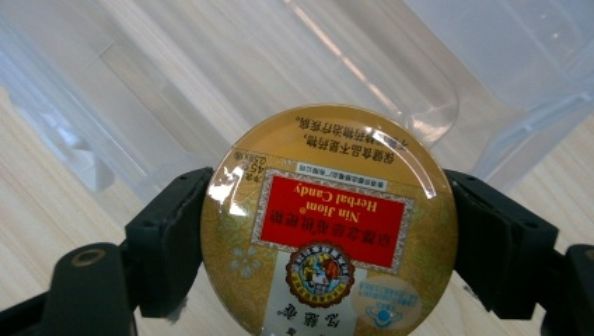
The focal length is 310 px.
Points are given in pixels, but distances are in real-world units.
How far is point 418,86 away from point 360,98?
4.4cm

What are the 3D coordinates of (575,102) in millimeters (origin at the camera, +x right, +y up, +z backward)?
(208, 49, -225)

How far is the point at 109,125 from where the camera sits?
0.213 m

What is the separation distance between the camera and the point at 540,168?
22.1cm

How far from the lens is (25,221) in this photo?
0.688 feet

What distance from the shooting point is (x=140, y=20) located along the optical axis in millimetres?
217

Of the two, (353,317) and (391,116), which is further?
(391,116)

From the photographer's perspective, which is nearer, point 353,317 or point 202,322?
point 353,317

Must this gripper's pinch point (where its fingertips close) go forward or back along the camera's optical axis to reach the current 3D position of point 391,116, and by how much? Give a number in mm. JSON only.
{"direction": "forward", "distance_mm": 109}

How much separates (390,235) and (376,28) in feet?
0.645

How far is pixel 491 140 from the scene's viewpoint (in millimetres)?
222

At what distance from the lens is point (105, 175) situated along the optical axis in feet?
0.696

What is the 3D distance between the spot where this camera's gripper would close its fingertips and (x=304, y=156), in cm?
4.2

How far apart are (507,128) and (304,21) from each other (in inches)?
6.65

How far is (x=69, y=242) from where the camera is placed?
21.0cm

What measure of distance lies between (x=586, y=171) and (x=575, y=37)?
101 mm

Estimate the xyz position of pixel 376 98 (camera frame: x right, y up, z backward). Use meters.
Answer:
(0.059, 0.051, -0.221)

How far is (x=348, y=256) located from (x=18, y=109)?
25.8 centimetres

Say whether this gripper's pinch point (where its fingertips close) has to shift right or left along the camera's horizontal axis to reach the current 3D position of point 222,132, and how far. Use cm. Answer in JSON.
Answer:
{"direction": "left", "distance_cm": 6.1}

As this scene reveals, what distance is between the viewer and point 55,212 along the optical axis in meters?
0.210

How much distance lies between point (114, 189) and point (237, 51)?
13.1 cm

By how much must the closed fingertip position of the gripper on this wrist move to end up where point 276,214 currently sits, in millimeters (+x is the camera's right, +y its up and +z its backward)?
(-14, -3, 39)

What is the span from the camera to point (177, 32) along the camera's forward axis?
21.8 centimetres

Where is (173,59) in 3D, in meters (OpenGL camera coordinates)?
(-0.088, 0.079, -0.217)

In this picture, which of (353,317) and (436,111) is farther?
(436,111)
